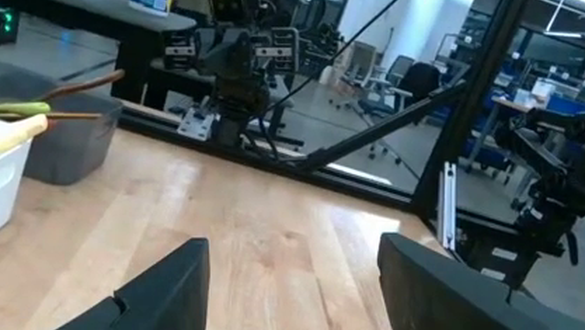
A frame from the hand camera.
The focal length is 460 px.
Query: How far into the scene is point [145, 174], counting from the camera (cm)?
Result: About 57.6 centimeters
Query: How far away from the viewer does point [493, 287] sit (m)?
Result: About 0.079 meters
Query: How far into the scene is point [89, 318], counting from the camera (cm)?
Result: About 6.5 centimeters
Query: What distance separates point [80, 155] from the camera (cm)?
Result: About 47.0 centimeters
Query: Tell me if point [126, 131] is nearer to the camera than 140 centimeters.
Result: Yes
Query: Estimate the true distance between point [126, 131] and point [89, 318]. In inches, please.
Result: About 26.9 inches
